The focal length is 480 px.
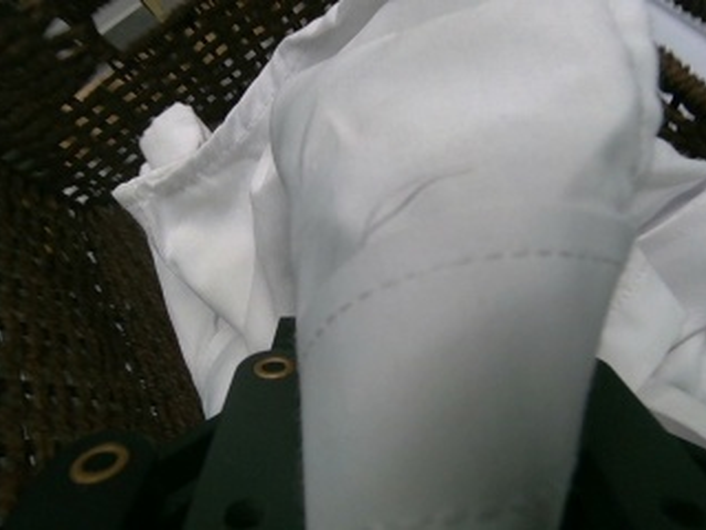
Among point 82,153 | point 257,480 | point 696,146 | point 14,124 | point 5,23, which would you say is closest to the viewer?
point 257,480

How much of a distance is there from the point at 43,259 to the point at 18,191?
0.044m

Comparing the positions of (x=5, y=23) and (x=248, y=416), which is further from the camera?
(x=5, y=23)

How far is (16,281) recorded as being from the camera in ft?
0.678

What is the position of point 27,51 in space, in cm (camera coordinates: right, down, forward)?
(-14.7, -9.6, 21.2)

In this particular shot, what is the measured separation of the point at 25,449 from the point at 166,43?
0.195 m

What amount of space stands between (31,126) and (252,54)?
0.122m

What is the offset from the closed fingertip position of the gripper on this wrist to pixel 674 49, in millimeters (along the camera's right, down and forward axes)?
(148, -112, 119)

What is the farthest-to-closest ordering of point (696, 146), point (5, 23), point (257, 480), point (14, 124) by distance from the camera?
point (14, 124)
point (5, 23)
point (696, 146)
point (257, 480)

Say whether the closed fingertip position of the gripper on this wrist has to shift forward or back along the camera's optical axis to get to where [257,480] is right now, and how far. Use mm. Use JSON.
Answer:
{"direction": "back", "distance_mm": 60}

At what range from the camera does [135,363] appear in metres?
0.251

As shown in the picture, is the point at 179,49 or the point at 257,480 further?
the point at 179,49

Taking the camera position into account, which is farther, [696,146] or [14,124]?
[14,124]

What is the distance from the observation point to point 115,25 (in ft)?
0.733

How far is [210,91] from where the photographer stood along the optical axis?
275 mm

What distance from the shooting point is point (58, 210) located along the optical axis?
0.885 feet

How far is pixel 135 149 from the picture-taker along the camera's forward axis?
28.0cm

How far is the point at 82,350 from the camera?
219 millimetres

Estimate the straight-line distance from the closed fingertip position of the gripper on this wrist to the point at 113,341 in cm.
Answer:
19.0

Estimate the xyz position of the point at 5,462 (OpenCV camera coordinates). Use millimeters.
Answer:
(-112, 63, 151)

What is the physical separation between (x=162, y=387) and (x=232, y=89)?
0.566 ft

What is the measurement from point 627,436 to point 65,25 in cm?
25.8

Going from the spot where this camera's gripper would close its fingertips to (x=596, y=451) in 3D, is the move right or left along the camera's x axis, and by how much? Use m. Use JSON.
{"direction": "right", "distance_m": 0.022}

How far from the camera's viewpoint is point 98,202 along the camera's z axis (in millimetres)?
292

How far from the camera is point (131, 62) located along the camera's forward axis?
0.241m

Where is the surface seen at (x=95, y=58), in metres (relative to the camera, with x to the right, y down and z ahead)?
(-0.125, -0.101, 0.230)
